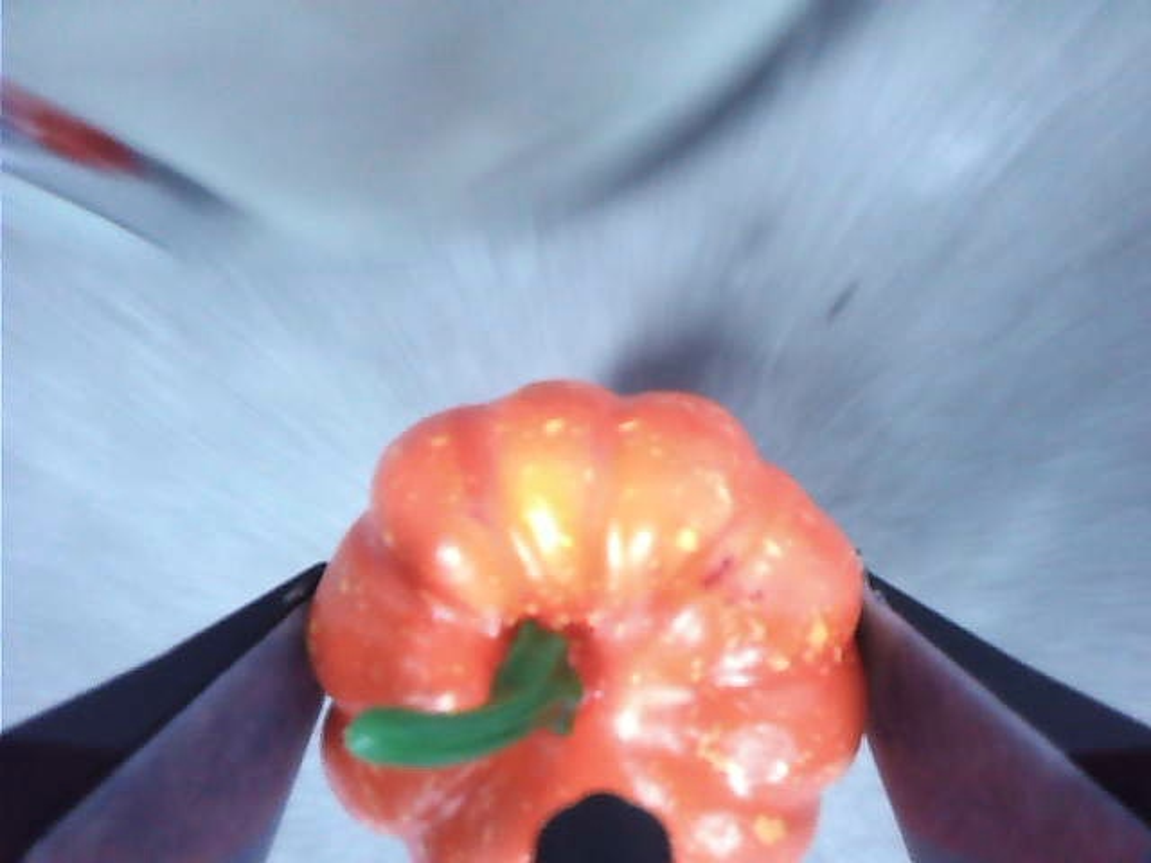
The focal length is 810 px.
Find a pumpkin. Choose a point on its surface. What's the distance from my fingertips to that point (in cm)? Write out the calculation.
Where the fingertips would meet: pixel (589, 585), depth ≈ 13.4 cm
Pumpkin: pixel (594, 630), depth ≈ 9.8 cm
Forward = object depth - fingertip depth = 9.8 - 13.4 = -3.6 cm
Right of the fingertips ≈ 0.1 cm
Down from the fingertips ≈ -0.2 cm
Distance = √(forward² + right² + down²) = √((-3.6)² + 0.1² + (-0.2)²) = 3.6 cm
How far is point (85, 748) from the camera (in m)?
0.08
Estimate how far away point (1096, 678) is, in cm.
19.1
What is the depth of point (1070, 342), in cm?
18.7
